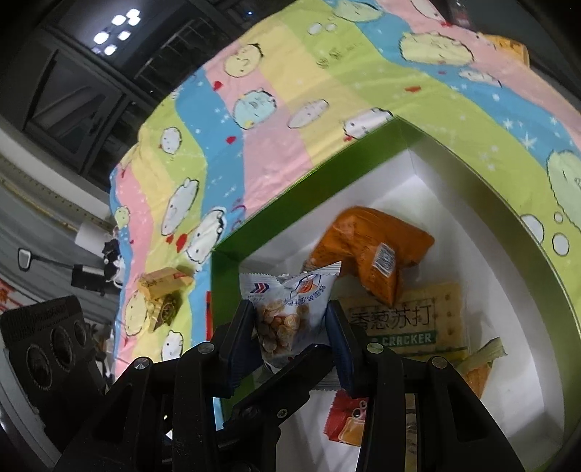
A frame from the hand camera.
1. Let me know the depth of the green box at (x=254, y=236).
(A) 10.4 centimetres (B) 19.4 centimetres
B
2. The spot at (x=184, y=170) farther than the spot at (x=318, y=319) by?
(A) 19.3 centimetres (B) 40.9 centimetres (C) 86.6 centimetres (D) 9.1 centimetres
B
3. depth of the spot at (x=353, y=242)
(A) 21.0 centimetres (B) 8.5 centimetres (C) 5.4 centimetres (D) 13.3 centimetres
D
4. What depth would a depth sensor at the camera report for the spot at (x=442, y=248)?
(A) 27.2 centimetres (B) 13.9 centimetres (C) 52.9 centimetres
B
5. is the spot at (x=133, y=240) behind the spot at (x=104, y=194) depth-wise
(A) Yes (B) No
B
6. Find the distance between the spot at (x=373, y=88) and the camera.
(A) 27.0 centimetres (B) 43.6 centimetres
A
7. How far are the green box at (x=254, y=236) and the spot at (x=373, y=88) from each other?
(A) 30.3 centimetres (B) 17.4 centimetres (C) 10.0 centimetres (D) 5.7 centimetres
A
